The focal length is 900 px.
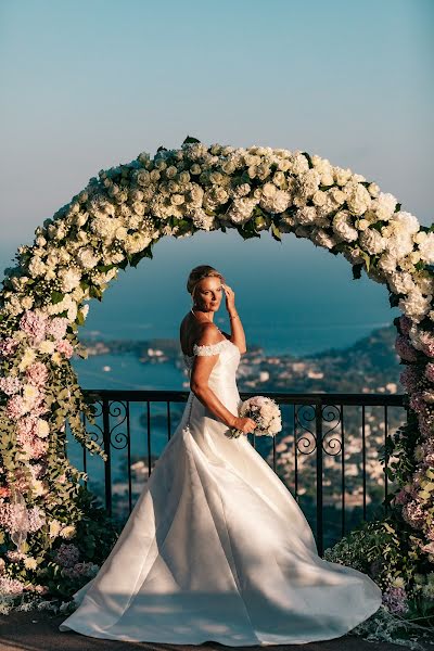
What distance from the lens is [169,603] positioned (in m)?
5.40

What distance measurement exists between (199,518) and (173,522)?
0.60 feet

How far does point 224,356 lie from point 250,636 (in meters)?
1.64

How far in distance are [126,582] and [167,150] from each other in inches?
109

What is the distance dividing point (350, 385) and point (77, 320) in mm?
24865

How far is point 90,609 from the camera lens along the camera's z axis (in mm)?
5449

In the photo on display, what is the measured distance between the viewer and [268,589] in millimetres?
5262

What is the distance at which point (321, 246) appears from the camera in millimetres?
5695

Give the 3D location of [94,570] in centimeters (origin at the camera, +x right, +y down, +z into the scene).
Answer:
(-83, 166, 610)

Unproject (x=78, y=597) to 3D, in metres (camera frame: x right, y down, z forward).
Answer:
(-0.88, 1.73, 5.72)

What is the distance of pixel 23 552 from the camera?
607 centimetres

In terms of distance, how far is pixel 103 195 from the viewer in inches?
232

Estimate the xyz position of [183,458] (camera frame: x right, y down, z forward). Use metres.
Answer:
(-0.21, 0.83, 5.59)

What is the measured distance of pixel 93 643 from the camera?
17.0 ft

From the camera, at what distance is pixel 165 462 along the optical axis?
567cm

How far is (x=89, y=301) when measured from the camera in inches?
248

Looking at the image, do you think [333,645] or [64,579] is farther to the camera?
[64,579]

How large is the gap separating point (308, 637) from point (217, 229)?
258 cm

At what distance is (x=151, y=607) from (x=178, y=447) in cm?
97
